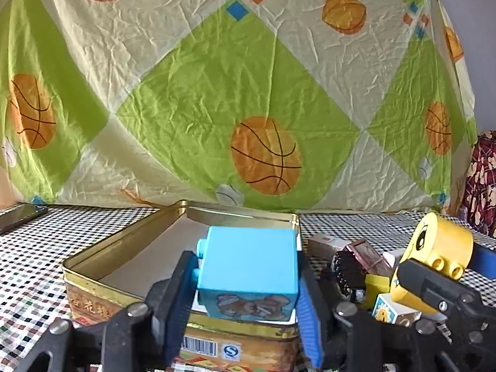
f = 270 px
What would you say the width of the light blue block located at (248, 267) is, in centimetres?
That'd be about 3.7 cm.
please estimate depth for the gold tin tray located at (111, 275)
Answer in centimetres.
The camera is 25.1 cm from the gold tin tray located at (111, 275).
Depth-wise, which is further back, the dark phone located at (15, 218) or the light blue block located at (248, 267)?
I think the dark phone.
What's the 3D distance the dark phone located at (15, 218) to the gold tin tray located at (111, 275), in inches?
Roughly 12.1 in in a straight line.
